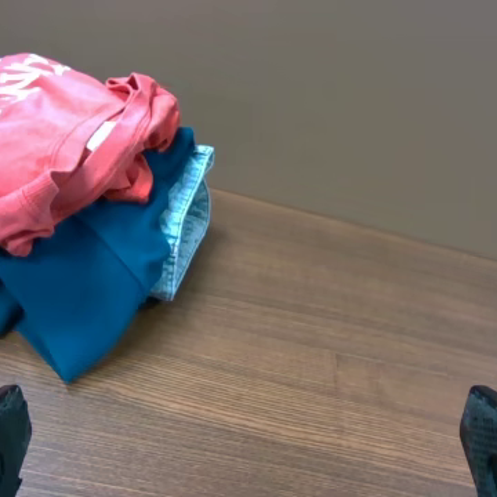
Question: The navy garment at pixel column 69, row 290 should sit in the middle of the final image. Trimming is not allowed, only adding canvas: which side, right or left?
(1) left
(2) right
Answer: 1

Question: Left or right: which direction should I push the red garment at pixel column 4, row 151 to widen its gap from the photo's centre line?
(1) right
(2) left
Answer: 2

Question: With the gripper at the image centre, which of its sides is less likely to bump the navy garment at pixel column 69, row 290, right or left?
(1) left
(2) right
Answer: 2

